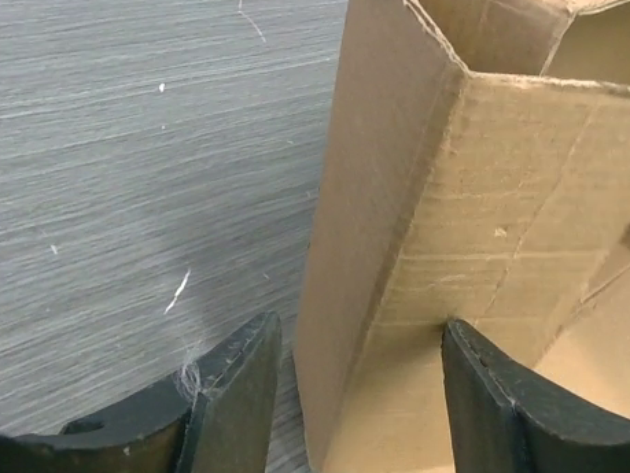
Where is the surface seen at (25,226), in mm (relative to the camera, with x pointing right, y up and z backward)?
(-128, 4, -249)

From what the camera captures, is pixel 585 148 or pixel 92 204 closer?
pixel 585 148

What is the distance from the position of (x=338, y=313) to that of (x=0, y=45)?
0.25 m

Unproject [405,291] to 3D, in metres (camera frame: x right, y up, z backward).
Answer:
(0.022, -0.013, -0.127)

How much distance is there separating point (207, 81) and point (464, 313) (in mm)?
238

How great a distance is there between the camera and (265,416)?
5.06 inches

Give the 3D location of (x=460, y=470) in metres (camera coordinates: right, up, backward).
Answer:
(0.033, -0.053, -0.116)

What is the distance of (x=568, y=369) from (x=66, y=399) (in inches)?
9.89

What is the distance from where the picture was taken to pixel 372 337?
13.9cm

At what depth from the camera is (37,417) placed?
21.2 cm

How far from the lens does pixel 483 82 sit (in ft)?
0.29

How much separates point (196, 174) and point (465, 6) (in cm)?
19.9

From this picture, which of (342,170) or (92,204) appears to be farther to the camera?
(92,204)

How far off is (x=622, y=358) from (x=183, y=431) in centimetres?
30.7

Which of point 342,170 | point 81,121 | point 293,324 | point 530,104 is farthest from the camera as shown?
point 81,121

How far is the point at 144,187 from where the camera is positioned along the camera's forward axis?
0.906 ft

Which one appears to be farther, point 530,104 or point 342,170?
point 342,170

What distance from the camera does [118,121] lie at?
29.1 cm

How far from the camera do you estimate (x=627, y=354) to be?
304 millimetres

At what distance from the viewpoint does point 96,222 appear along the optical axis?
0.851 ft

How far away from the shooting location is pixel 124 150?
28.3 centimetres

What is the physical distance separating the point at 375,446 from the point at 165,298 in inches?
4.71

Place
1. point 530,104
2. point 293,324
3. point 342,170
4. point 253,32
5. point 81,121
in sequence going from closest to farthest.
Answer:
point 530,104
point 342,170
point 293,324
point 81,121
point 253,32
